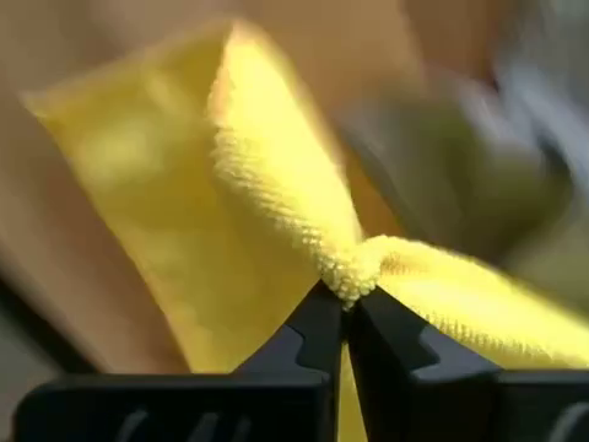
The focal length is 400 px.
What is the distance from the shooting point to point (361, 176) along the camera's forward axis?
0.152 metres

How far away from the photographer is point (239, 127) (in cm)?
12.1

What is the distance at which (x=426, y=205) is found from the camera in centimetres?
15.7

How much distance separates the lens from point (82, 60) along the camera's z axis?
0.135 m

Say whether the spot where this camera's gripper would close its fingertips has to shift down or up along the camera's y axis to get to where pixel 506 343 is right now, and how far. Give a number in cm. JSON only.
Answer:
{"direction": "down", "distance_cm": 2.2}

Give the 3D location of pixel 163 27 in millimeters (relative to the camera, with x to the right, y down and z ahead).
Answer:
(-43, -63, 131)

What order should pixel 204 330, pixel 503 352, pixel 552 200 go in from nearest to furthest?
pixel 503 352 → pixel 552 200 → pixel 204 330

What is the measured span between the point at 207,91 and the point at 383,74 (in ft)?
0.200

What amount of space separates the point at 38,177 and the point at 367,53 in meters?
0.132

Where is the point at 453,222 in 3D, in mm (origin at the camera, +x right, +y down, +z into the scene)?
(65, 1, 160)

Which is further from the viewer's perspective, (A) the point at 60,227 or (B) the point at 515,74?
(A) the point at 60,227

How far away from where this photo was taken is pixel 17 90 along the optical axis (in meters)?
0.141

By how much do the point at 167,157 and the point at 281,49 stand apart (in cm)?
5.7

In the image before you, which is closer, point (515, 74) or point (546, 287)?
point (515, 74)

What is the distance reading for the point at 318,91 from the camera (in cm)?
13.9

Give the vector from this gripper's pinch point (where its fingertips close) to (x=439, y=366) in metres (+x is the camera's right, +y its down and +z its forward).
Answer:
(0.008, 0.003, -0.050)

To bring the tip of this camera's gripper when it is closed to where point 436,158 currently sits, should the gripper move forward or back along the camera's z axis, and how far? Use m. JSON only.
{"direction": "forward", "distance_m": 0.040}

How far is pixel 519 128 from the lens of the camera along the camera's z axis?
14.2cm

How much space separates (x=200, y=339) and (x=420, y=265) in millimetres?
100

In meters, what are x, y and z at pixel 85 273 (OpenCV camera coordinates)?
(-0.091, 0.023, 0.176)

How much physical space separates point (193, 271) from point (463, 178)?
0.379 feet

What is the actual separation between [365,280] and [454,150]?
7.9 centimetres

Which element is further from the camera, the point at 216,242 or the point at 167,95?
the point at 216,242

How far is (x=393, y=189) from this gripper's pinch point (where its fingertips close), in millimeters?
60

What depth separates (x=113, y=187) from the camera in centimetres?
15.5

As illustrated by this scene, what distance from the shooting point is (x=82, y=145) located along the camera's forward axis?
14.7 cm

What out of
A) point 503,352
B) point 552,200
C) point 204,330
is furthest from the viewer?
point 204,330
